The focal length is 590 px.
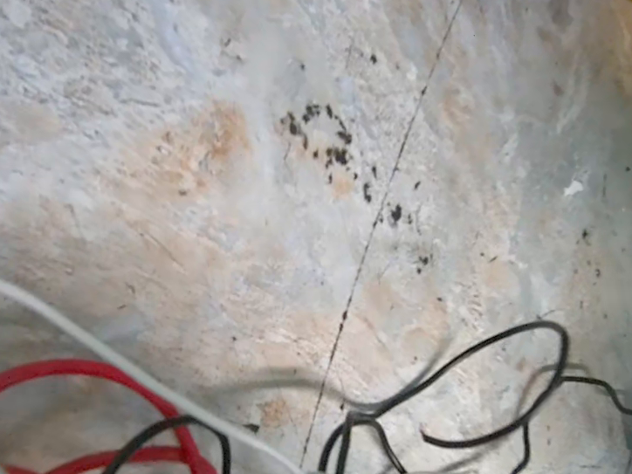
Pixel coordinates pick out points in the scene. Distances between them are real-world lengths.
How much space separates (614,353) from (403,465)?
0.357ft

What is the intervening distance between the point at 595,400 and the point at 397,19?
0.140 m

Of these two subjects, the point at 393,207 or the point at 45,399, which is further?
the point at 393,207

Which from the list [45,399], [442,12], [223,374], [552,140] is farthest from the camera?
[552,140]

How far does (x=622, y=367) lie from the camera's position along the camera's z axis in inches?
8.64

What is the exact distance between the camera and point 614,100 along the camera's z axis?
0.240m

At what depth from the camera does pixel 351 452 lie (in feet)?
0.484

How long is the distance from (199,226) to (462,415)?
94 millimetres

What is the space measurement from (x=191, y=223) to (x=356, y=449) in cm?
6.8

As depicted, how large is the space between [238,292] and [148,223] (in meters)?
0.025

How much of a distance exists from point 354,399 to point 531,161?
4.12 inches

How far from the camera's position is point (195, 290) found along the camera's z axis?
0.436 feet

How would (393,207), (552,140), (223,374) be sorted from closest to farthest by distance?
(223,374)
(393,207)
(552,140)

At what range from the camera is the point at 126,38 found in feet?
0.444

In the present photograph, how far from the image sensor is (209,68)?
0.477ft

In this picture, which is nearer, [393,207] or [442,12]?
[393,207]

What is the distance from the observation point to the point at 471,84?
19.6cm

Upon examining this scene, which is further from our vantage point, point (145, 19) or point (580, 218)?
point (580, 218)

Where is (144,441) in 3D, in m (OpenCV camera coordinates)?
(-0.033, 0.037, 0.108)

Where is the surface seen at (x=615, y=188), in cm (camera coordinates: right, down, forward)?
(11.5, -1.5, 23.3)

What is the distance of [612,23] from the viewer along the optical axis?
246 millimetres

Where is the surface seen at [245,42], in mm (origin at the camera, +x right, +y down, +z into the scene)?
(-17, -42, 152)

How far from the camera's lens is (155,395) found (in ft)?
0.395
